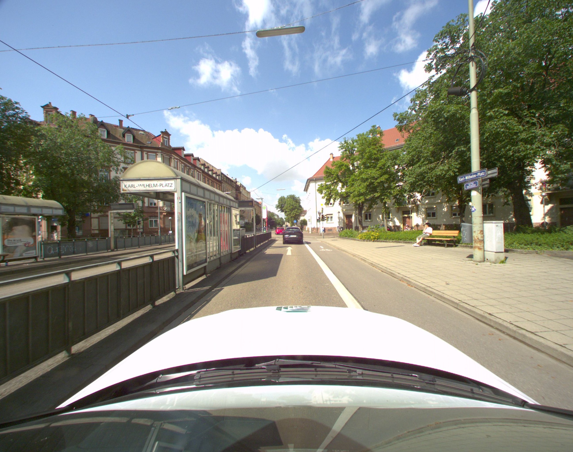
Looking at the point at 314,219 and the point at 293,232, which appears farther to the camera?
the point at 314,219

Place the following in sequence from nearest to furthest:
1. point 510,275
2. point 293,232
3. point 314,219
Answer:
point 510,275 → point 293,232 → point 314,219

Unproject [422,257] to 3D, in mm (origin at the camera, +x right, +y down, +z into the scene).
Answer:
(5319, 1306, 8638)

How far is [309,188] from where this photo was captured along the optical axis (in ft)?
144

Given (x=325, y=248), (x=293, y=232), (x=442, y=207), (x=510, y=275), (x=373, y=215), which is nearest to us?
(x=510, y=275)

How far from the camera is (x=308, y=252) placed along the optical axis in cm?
1251

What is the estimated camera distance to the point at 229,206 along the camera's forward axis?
881cm

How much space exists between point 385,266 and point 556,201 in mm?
26636

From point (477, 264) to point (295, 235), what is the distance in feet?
41.0

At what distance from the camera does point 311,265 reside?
825 centimetres

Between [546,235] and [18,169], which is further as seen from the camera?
[18,169]

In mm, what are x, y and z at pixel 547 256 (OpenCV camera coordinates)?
(8719, 1062, 7289)

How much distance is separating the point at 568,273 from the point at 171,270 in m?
9.37

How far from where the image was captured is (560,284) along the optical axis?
453 centimetres

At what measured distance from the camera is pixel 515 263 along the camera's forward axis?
6.63 m

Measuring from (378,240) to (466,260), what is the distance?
28.2 ft

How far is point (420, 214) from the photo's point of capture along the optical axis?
31.5 m

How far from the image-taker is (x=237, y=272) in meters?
7.15

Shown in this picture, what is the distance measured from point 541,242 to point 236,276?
37.0ft

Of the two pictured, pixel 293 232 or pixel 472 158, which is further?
pixel 293 232

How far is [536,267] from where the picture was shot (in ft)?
19.6

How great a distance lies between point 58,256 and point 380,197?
73.4ft

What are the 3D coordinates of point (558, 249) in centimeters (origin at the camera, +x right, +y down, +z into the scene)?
(979, 90, 781)
